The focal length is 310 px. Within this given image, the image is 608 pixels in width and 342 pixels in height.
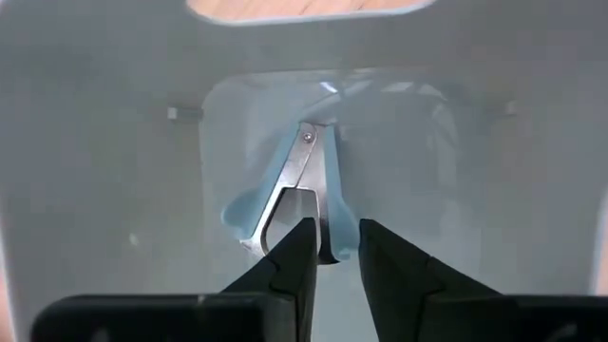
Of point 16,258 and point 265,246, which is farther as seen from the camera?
point 265,246

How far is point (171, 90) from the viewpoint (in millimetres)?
115

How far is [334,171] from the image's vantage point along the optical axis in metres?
0.12

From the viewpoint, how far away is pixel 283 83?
12.6 centimetres

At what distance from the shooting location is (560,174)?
0.382 ft

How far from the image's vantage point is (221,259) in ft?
0.47

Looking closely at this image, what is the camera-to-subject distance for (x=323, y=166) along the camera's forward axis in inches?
4.58

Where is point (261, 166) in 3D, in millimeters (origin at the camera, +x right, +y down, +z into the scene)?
(-20, -3, 135)

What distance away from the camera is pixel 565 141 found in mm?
115

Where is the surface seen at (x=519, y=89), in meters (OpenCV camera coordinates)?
(0.080, -0.032, 0.115)

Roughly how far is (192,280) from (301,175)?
2.77 inches

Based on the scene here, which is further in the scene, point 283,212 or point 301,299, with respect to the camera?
point 283,212

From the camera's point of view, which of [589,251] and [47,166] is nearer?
[47,166]

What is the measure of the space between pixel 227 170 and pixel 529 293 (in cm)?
13.9

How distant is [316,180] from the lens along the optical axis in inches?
4.56

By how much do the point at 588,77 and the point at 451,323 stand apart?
116 millimetres

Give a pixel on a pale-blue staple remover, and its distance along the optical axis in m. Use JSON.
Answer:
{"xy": [299, 190], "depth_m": 0.119}
